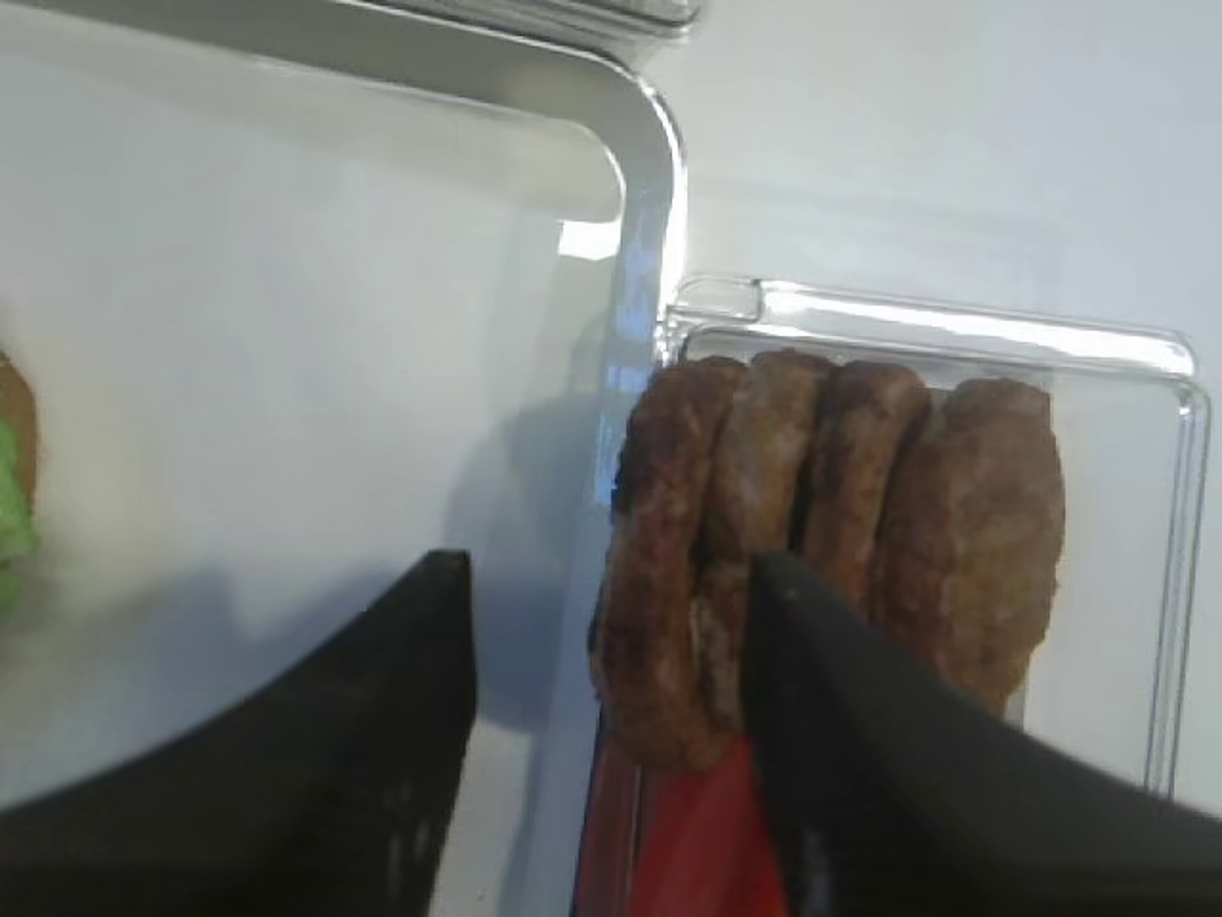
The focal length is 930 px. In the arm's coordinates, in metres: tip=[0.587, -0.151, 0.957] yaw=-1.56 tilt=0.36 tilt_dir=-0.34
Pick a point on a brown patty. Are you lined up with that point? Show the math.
Brown patty: at (642, 654)
Going straight down, the gripper lands at: (549, 504)
Error right in the picture ≈ 0.011 m
Error up in the picture ≈ -0.017 m
Picture right, in the arm's axes = (cos(yaw), sin(yaw)) = (cos(-1.56), sin(-1.56)) = (0.011, -1.000)
Picture up, in the arm's axes = (-sin(yaw), cos(yaw)) = (1.000, 0.011)
Move = error right · picture right + error up · picture up = 0.011 · (0.011, -1.000) + (-0.017) · (1.000, 0.011) = (-0.017, -0.011) m
Target = tip + move = (0.587, -0.151) + (-0.017, -0.011) = (0.570, -0.162) m
Length of the move = √((-0.017)² + (-0.011)²) = 0.02025 m
Lined up (within 0.02 m)? 0.02025 ≥ 0.02, so no
